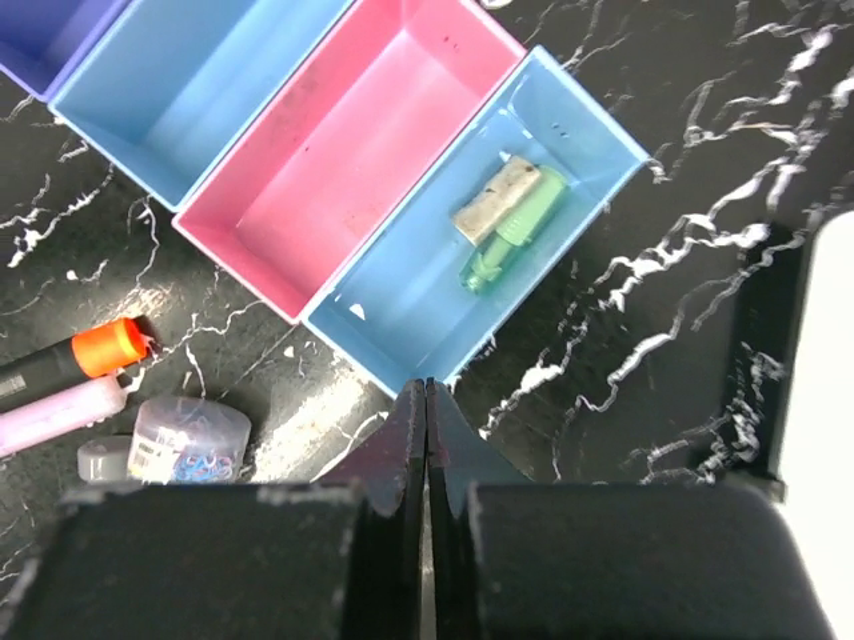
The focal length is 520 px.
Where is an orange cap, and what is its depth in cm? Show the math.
Pixel: (108, 347)
Edge pixels: (101, 325), (118, 369)
Size in the image = sqrt((118 - 101)**2 + (369 - 325)**2) = 47 px
True size ~ 2.7 cm
Distance from the camera = focal length * true size / size in the image = 520 * 2.7 / 47 = 29.9 cm
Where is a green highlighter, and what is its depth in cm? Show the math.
Pixel: (526, 219)
Edge pixels: (470, 290), (559, 173)
Size in the image = sqrt((559 - 470)**2 + (290 - 173)**2) = 147 px
True size ~ 8.4 cm
Distance from the camera = focal length * true size / size in the image = 520 * 8.4 / 147 = 29.7 cm
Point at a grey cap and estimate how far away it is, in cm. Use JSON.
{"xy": [102, 459], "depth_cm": 28.8}
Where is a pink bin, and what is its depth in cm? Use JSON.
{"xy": [395, 80], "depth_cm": 30.5}
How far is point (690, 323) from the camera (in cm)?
33.1
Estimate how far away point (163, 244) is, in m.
0.311
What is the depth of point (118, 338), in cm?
29.8
